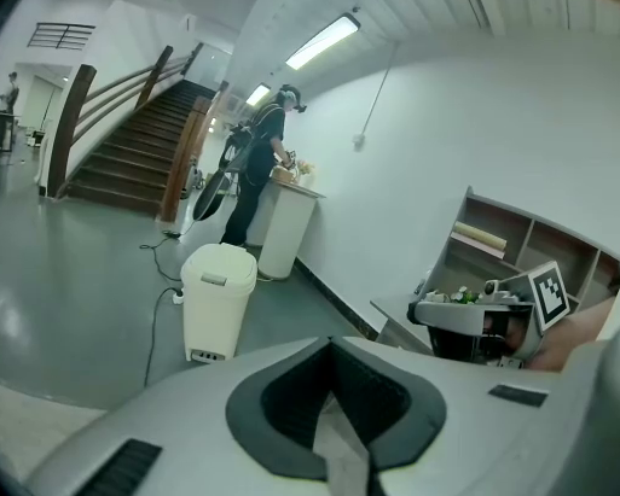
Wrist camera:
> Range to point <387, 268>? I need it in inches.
42.5
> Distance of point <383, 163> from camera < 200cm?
yes
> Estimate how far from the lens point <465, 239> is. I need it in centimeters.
62.7
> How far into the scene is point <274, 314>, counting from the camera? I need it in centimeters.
109.4
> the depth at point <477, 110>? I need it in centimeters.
64.5
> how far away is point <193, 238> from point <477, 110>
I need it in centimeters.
242.9
